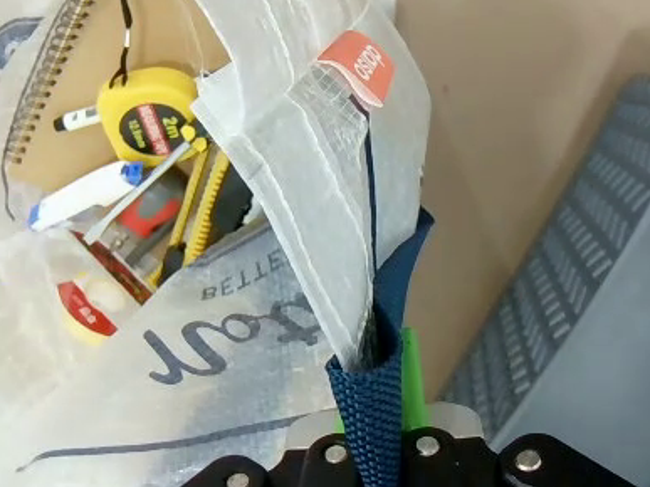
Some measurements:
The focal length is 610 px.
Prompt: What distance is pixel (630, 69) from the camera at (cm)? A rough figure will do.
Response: 24

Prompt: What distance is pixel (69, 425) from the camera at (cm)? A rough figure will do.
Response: 15

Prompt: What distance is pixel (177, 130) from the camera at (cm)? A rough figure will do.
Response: 24

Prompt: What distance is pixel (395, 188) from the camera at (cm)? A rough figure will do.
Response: 13

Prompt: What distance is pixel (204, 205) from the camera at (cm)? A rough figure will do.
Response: 26

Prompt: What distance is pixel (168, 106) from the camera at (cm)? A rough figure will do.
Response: 23

